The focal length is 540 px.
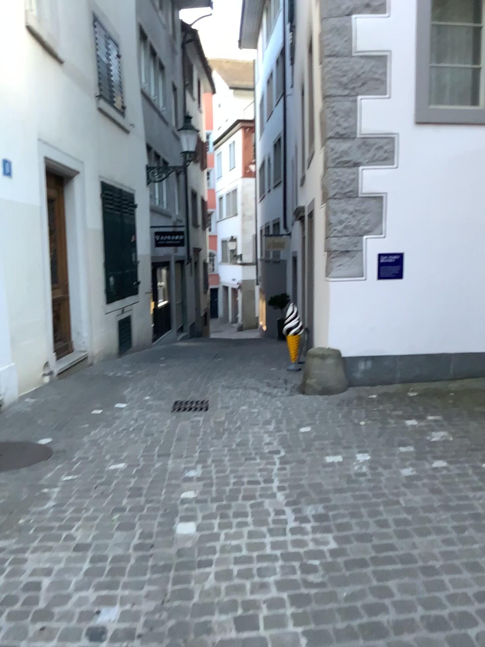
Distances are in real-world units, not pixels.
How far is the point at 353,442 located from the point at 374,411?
37.0 inches

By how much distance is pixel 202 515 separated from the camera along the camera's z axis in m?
2.91

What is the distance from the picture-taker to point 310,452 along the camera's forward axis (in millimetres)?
3822

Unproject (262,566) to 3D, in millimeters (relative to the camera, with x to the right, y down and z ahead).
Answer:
(94, 1099, 2369)

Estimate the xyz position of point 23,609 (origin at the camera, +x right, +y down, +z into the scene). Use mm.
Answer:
(-862, 1153, 2121)

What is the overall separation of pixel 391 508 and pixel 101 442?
2379 mm

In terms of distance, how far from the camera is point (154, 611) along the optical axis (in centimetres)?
207

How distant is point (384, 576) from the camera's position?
2.24 metres

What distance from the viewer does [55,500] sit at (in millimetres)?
3160

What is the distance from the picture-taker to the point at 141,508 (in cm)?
304

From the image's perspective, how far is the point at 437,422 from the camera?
441 cm

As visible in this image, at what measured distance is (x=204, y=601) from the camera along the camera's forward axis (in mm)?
2127

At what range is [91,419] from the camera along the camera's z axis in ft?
16.1

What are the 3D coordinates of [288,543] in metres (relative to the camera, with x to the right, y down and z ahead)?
(0.22, 1.08, 2.56)

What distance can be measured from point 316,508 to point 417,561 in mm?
686
